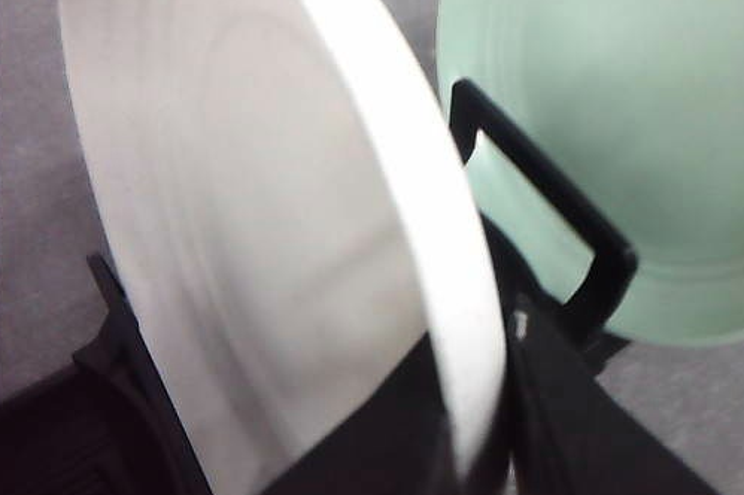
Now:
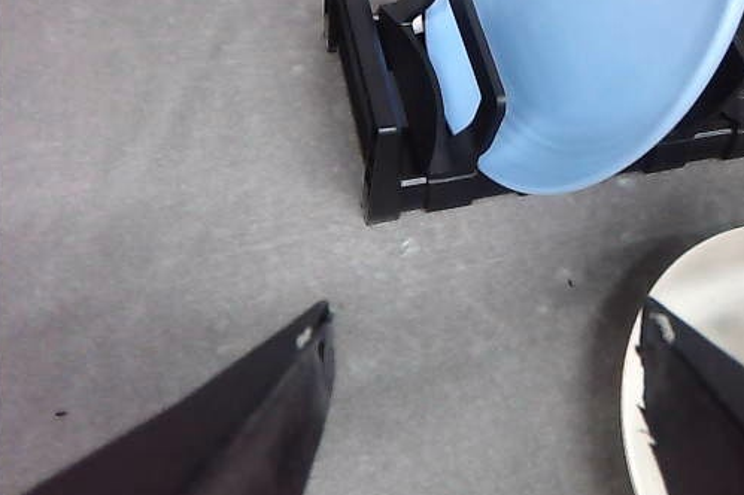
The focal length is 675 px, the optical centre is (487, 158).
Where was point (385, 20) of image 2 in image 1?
out of view
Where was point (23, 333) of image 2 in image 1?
out of view
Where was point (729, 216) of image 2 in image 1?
out of view
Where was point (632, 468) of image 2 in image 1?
out of view
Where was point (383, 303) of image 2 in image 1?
out of view
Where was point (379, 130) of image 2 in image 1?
out of view
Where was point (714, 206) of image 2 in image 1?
out of view
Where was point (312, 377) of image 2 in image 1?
on the gripper
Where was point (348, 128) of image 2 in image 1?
out of view
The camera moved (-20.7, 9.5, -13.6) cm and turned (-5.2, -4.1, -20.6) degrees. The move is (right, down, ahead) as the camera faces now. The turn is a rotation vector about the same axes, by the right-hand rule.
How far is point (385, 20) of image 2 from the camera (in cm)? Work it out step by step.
Same point in image 1: out of view, so can't triangulate
Depth by eye ≈ 36.4 cm
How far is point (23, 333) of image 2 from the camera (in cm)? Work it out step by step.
Same point in image 1: out of view, so can't triangulate
Depth by eye ≈ 27.3 cm
